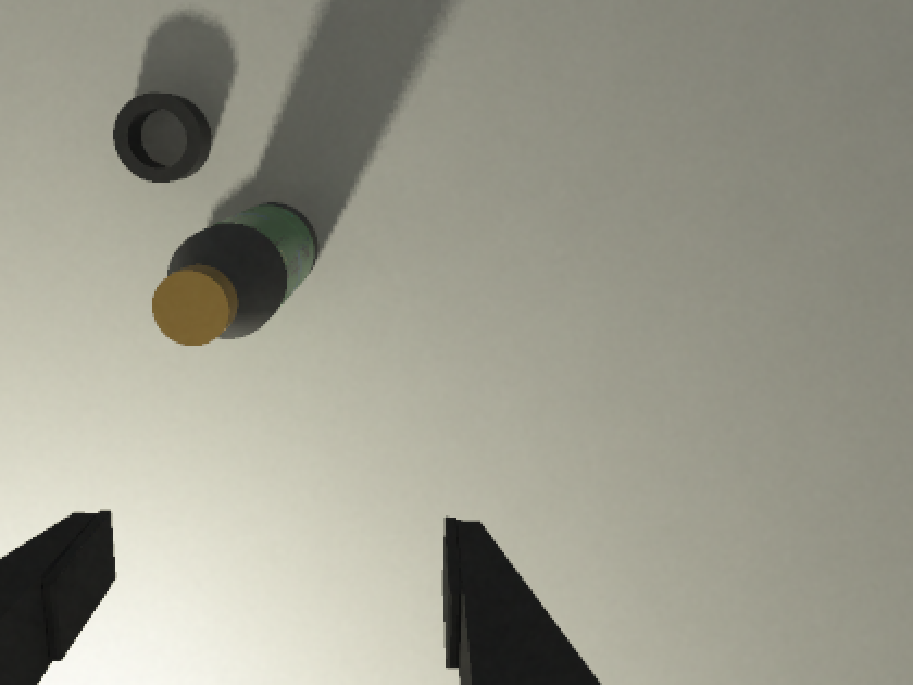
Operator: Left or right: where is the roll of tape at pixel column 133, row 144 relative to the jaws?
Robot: left
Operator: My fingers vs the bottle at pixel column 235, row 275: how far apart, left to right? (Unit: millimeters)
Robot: left 52 mm
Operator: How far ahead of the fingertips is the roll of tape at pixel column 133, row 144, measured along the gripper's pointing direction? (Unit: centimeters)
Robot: 31 cm
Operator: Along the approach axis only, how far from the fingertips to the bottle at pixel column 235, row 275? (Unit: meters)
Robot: 0.19 m
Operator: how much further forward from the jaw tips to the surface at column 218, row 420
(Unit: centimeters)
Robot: 32 cm
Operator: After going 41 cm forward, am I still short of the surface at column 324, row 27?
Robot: no
